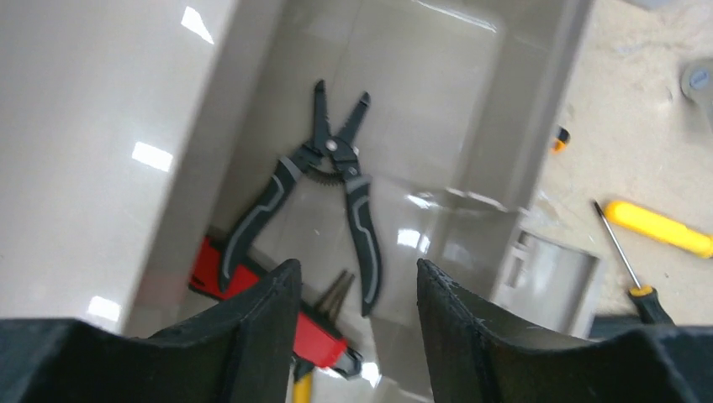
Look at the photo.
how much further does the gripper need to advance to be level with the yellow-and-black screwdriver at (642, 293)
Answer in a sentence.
Looking down the gripper's axis, the fingertips are behind the yellow-and-black screwdriver at (642, 293) by 0.057m.
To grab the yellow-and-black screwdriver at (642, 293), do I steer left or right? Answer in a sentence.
Measured against the claw, the yellow-and-black screwdriver at (642, 293) lies right.
